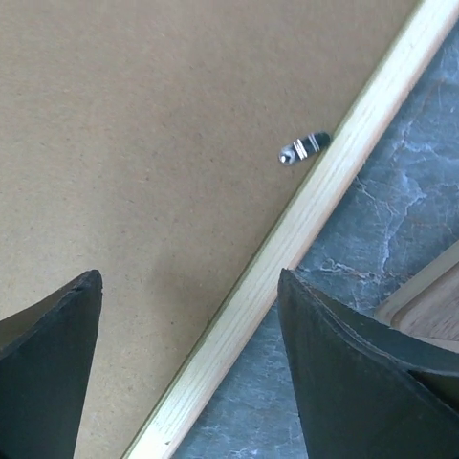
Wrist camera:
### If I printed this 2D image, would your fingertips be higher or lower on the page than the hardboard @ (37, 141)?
In the 2D image, the fingertips appear lower than the hardboard @ (37, 141).

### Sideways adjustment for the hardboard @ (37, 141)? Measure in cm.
Looks like 7.5 centimeters to the left.

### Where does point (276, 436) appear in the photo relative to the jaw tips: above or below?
In the photo, point (276, 436) is below the jaw tips.

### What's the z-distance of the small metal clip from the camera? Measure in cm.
Looks like 18.6 centimeters.

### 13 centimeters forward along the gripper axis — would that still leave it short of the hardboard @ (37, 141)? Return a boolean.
False

